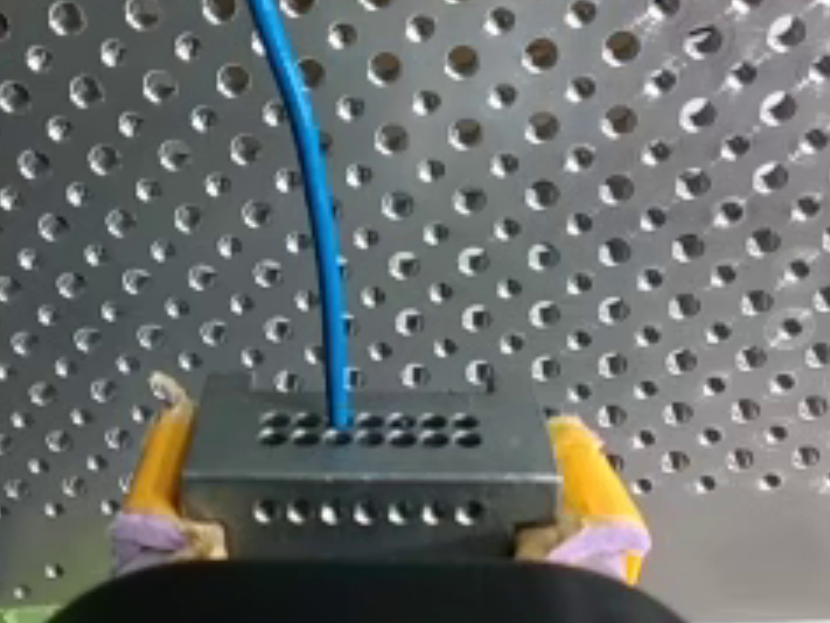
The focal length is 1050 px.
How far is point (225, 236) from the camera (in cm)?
30.5
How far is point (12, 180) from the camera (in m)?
0.298
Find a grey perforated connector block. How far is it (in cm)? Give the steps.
Position in the image: (365, 488)
Opposite edges: (191, 464), (551, 471)
Span in pixels = sqrt((551 - 191)^2 + (471 - 464)^2) = 360 px
True span ≈ 4.0 cm
Depth = focal length * true span / span in pixels = 1050 * 4.0 / 360 = 11.7 cm
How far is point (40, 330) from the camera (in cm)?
32.7
